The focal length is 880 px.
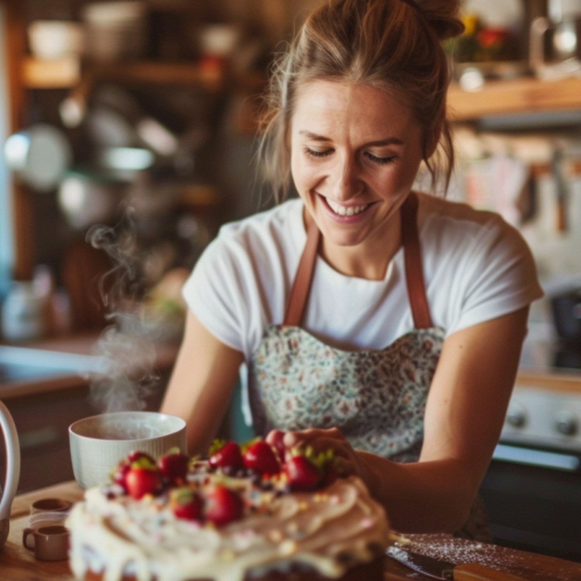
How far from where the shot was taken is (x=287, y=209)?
1588mm

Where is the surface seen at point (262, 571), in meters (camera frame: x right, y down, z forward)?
(-0.03, 0.25, 0.78)

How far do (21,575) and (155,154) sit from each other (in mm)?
2547

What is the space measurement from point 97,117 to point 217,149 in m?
0.76

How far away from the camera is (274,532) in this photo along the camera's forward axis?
805 millimetres

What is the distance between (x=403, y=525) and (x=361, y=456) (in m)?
0.14

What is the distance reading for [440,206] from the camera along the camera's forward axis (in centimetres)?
157

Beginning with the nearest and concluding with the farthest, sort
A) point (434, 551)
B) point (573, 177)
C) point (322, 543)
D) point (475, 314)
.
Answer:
point (322, 543)
point (434, 551)
point (475, 314)
point (573, 177)

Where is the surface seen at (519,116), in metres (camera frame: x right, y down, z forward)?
(0.79, -0.60, 3.05)

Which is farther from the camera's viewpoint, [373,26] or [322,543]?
[373,26]

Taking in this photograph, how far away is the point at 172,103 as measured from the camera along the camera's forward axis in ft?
12.0

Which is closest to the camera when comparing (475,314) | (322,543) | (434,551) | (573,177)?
(322,543)

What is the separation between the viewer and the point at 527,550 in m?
1.24

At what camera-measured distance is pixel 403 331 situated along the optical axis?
1.49 meters

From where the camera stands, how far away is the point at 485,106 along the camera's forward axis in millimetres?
2770

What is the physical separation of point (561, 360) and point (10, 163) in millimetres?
1983

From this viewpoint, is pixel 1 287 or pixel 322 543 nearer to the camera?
pixel 322 543

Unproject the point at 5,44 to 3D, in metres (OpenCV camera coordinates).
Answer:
(-1.03, -0.89, 3.17)

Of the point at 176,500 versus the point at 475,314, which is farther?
the point at 475,314

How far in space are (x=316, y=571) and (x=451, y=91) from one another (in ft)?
7.40

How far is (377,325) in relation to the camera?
4.93 ft

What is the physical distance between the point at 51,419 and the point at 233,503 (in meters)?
1.79

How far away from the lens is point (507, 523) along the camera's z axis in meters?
2.33
